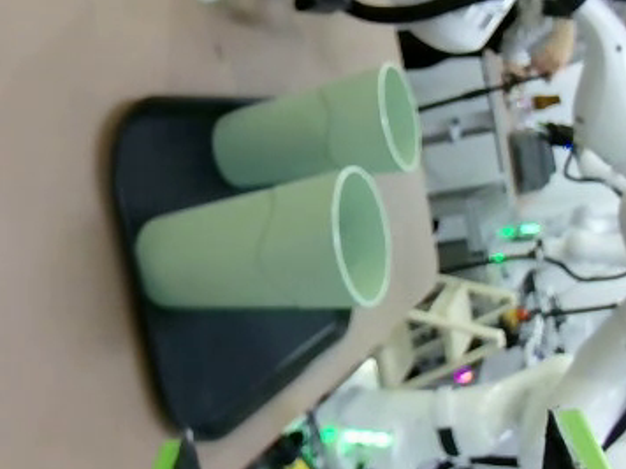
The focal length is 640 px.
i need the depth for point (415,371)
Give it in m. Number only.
2.399
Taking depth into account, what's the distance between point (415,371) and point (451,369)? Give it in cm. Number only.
39.3
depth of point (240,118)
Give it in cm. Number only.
52.1
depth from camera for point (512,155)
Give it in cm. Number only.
215.1
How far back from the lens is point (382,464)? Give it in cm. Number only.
97.0
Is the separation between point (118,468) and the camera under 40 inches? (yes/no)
yes
